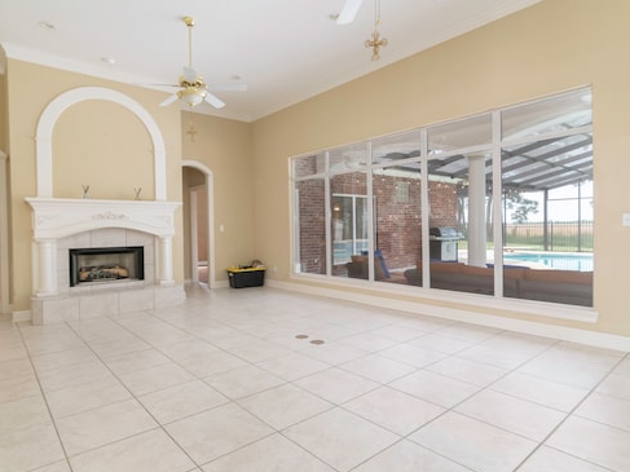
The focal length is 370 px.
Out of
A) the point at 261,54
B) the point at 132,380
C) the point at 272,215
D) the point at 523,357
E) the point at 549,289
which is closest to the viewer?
the point at 132,380

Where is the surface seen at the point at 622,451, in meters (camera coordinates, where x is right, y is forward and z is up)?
(1.68, 2.25, -1.19)

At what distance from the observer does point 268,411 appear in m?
2.56

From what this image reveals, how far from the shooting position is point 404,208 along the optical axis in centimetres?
588

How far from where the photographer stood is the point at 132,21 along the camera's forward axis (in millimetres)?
4331

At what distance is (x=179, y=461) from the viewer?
6.53 ft

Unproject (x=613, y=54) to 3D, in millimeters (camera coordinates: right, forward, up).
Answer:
(2851, 3895, 1750)

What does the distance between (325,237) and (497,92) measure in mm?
3696

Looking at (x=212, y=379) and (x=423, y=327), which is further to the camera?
(x=423, y=327)

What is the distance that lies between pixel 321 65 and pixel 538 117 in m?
3.11

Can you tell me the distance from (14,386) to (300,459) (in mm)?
2543

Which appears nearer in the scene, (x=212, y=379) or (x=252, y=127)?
(x=212, y=379)

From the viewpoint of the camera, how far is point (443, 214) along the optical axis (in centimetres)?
539

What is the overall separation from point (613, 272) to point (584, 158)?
47.3 inches

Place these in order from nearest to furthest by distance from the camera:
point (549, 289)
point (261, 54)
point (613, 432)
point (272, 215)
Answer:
point (613, 432) → point (549, 289) → point (261, 54) → point (272, 215)

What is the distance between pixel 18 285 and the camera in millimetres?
4926

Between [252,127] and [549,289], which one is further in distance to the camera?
[252,127]

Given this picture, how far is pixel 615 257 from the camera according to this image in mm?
3973

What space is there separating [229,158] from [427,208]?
14.9 ft

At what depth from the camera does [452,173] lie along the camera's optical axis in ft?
17.3

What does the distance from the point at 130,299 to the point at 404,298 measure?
4180 millimetres

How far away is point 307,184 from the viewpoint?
24.4ft

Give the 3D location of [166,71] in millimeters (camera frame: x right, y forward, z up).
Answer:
(-2433, 5819, 2674)
